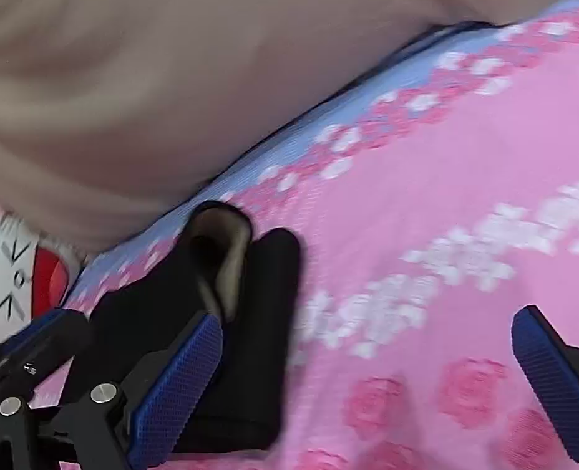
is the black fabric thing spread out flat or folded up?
folded up
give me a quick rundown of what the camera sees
A black folded fabric item sits on a pink floral sheet with a blue strip along its far edge. A big smooth beige form fills the area behind it, with a bit of something red, white and black at the far left. Dark gripper fingers show at the left and right edges.
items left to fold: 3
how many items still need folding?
3 items
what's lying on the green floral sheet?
sheet's pink, not green; a black fabric item is on it
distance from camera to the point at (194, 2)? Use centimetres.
approx. 40.3 cm
